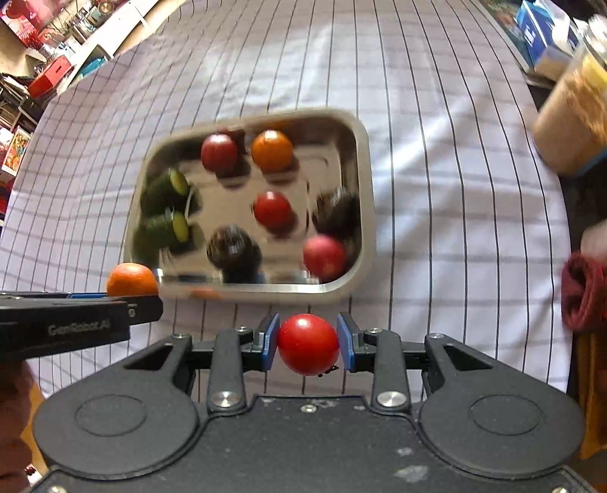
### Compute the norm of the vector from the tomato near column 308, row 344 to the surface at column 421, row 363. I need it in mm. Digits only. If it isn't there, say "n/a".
47

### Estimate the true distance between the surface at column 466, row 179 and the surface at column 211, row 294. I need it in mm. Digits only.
267

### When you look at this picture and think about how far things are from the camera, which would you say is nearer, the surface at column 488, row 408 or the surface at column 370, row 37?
surface at column 488, row 408

